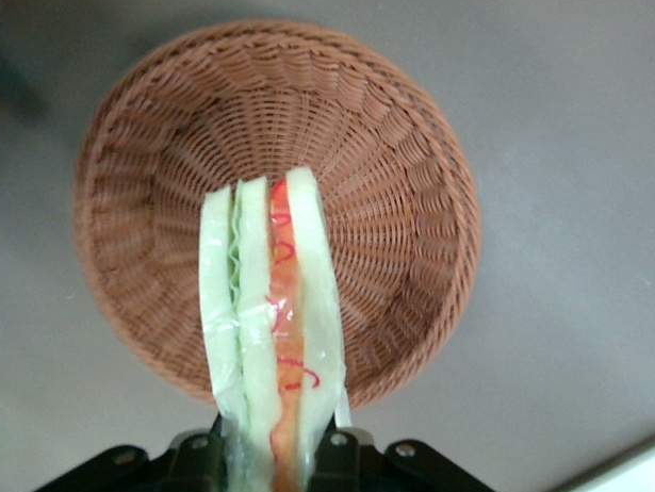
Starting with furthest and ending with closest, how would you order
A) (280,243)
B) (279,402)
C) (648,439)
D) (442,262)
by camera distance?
1. (648,439)
2. (442,262)
3. (280,243)
4. (279,402)

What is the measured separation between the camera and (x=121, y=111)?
27.7 cm

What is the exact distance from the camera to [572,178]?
0.32 metres

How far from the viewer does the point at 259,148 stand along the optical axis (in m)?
0.31

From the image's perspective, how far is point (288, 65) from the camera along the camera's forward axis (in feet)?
0.90

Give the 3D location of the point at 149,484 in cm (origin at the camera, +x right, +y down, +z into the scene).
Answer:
(-4.2, 5.7, 9.8)

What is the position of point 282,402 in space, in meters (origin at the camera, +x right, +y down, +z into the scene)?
(-0.014, 0.048, 0.128)

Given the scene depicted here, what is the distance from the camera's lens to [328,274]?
0.479ft

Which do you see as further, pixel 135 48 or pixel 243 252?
pixel 135 48

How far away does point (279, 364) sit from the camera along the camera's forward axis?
0.435 feet

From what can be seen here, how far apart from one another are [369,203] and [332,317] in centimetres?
18.8

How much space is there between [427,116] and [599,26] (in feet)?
0.48

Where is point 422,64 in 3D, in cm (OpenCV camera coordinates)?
(6.9, -13.3, 30.1)

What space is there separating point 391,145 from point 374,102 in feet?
0.13

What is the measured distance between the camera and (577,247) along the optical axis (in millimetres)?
330

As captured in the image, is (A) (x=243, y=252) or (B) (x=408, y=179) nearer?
(A) (x=243, y=252)

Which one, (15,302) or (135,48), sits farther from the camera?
(15,302)

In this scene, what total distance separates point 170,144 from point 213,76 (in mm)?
68

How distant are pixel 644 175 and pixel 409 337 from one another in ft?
0.72

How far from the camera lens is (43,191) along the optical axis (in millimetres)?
357

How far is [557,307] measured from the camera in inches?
13.65

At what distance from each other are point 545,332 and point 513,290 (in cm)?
5.1

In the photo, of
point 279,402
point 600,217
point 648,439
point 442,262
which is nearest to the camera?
point 279,402
